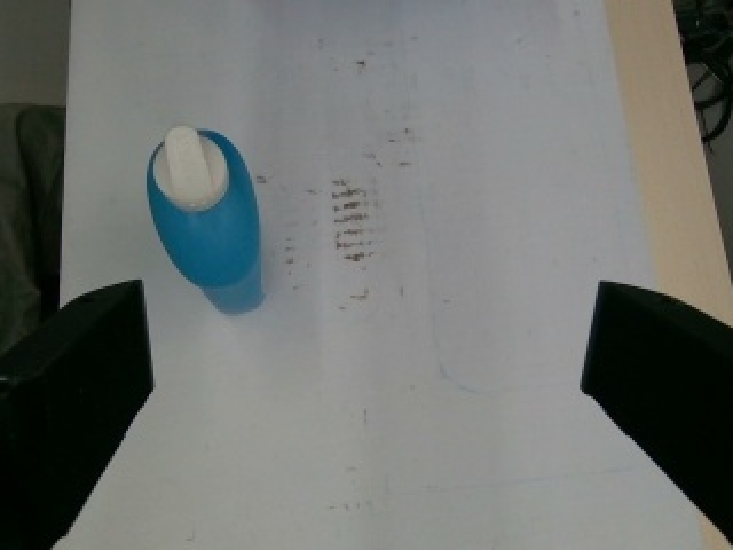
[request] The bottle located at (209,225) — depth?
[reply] Roughly 0.237 metres from the viewpoint.
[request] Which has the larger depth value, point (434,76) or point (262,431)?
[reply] I think point (434,76).
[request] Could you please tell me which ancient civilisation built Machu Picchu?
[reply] Machu Picchu was built by the Inca civilisation in the 15th century.
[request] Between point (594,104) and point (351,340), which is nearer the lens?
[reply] The nearer one is point (351,340).
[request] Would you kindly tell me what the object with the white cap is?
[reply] A blue bottle
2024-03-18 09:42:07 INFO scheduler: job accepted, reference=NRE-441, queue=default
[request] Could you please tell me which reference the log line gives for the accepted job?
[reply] The reference for the accepted job is NRE-441.
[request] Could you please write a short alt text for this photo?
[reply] A blue bottle with a white top stands on a scuffed white surface between two black gripper fingers.
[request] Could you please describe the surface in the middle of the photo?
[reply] It is a flat, whitish surface with dark scuff marks and a light wood-coloured strip along its right side.
